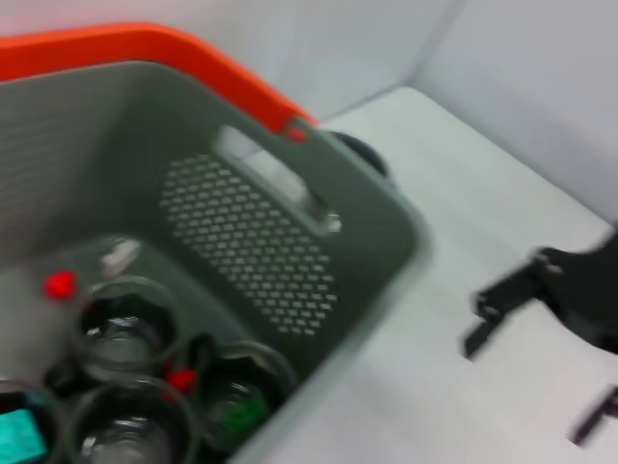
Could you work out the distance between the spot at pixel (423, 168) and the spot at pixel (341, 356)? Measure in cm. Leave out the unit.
49.2
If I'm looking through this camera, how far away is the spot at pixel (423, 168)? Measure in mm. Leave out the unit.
749
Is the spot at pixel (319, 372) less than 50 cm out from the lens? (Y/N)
Y.
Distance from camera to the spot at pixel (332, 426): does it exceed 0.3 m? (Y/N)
Y.
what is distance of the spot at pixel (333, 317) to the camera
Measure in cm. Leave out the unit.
41.4
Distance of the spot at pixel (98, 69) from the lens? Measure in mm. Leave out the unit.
378
